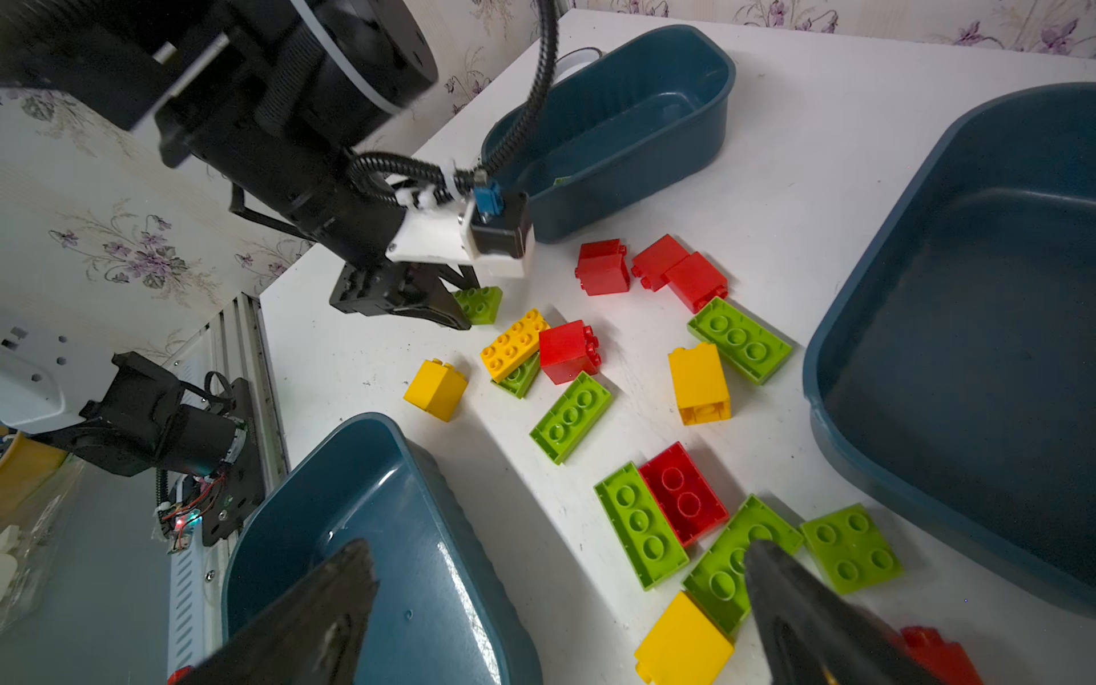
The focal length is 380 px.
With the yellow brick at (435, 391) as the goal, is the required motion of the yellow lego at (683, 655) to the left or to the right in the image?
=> left
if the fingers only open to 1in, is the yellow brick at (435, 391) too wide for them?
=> Yes.
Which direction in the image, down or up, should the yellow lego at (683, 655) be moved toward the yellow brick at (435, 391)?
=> up
